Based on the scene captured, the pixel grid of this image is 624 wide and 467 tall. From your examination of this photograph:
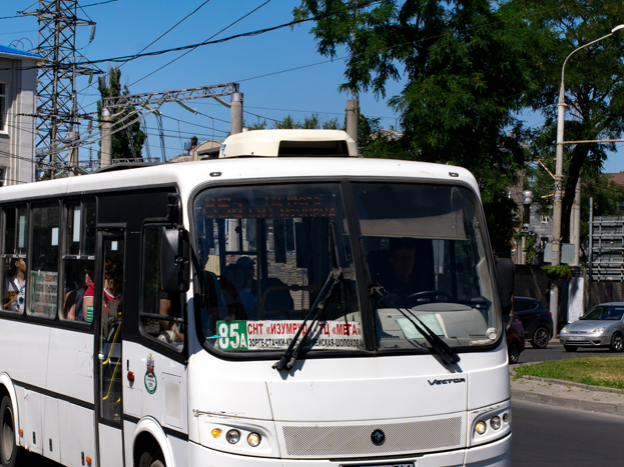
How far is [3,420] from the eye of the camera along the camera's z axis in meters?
11.6

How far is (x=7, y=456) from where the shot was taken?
1137cm

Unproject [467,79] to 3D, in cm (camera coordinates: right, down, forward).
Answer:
(538, -535, 4074)

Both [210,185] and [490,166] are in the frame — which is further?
[490,166]

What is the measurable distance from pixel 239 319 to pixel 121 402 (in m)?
1.64

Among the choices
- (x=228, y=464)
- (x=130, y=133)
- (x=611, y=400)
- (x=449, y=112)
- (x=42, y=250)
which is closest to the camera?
(x=228, y=464)

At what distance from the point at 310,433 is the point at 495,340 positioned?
155 centimetres

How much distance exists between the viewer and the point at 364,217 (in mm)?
7894

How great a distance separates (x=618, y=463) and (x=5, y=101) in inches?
1539

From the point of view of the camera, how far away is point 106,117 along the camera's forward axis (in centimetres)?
3698

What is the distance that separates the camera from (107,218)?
30.1 feet

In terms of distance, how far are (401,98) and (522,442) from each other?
28.7 metres

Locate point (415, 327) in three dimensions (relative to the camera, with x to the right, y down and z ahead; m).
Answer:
(0.69, 0.63, 7.79)

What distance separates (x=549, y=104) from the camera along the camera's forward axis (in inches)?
2439

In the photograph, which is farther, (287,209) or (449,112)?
(449,112)

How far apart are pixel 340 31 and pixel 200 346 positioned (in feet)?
116

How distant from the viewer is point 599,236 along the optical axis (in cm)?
4090

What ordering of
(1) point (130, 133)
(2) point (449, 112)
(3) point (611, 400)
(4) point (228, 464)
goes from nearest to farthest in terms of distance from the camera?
(4) point (228, 464), (3) point (611, 400), (2) point (449, 112), (1) point (130, 133)

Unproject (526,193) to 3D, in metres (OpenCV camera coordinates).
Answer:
(10.68, -1.99, 58.55)

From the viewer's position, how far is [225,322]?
24.5 ft

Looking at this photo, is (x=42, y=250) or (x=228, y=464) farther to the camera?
(x=42, y=250)

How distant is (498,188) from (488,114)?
9.31 ft

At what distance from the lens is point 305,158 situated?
8.10m
